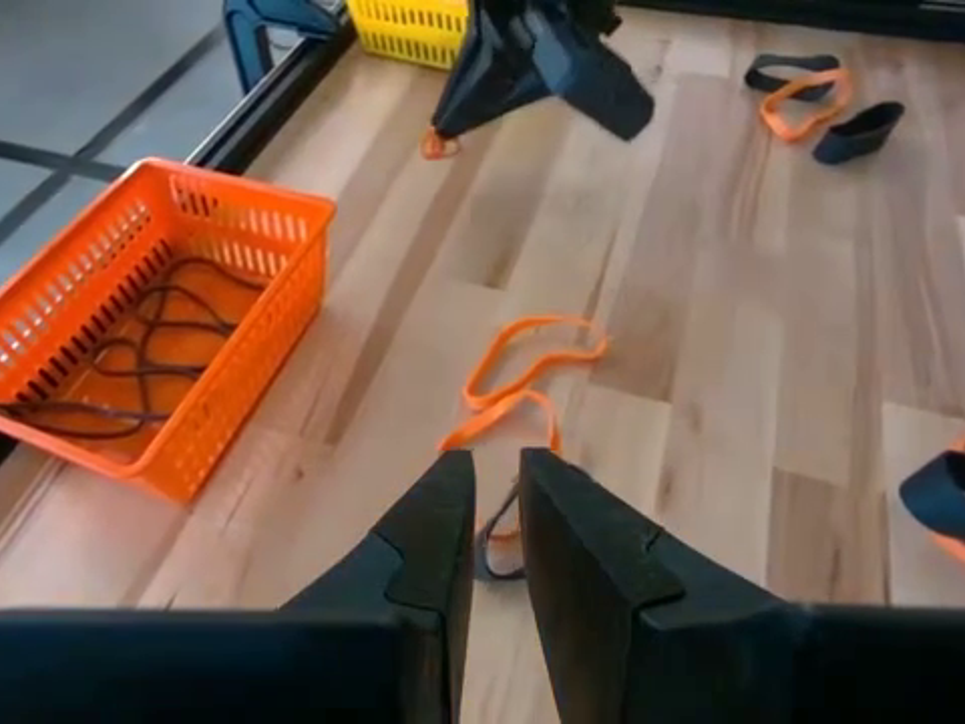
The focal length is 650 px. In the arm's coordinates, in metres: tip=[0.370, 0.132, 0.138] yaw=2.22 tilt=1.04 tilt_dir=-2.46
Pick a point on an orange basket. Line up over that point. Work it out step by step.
Orange basket: pixel (189, 220)
Spot straight below the gripper: (503, 695)
Offset right in the image: about -0.148 m
Offset up in the image: about 0.218 m
Image right, in the arm's axes = (cos(yaw), sin(yaw)) = (cos(2.22), sin(2.22)) = (-0.605, 0.797)
Image up, in the arm's axes = (-sin(yaw), cos(yaw)) = (-0.797, -0.605)
Move = offset right * image right + offset up * image up = -0.148 * (-0.605, 0.797) + 0.218 * (-0.797, -0.605) = (-0.084, -0.250) m
Target = tip + move = (0.370, 0.132) + (-0.084, -0.250) = (0.286, -0.118) m
Distance to move = sqrt((-0.084)^2 + (-0.250)^2) = 0.264 m
Lined up already (within 0.02 m)? 0.264 >= 0.02, so no
